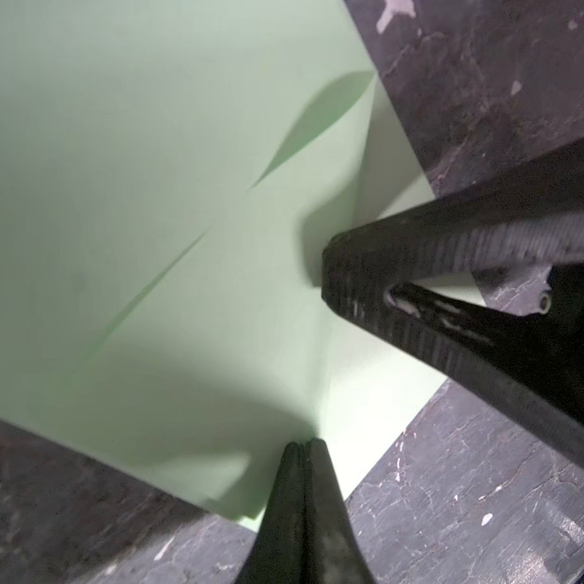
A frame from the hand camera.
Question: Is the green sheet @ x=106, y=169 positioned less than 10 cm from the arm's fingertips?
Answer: Yes.

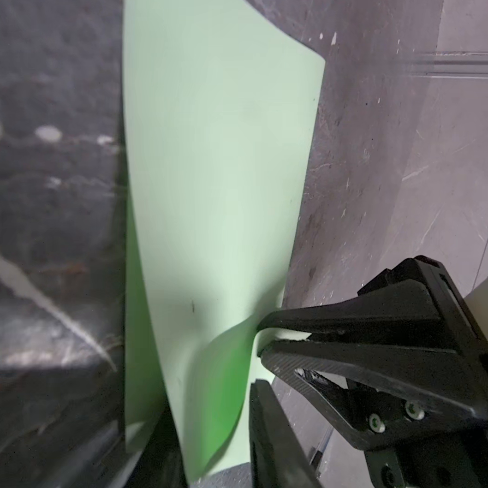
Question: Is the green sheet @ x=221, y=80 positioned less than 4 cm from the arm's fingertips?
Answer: No.

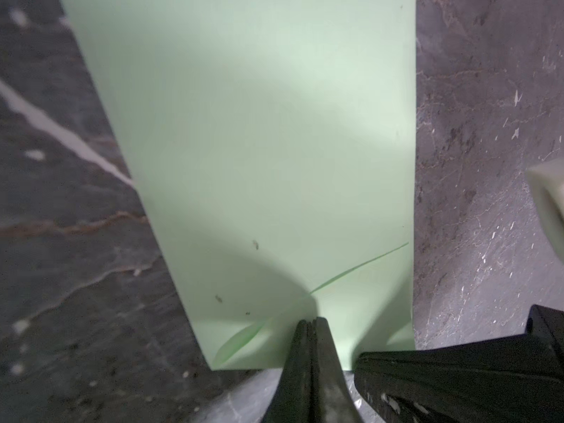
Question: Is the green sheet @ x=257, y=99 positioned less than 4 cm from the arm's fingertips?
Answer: No.

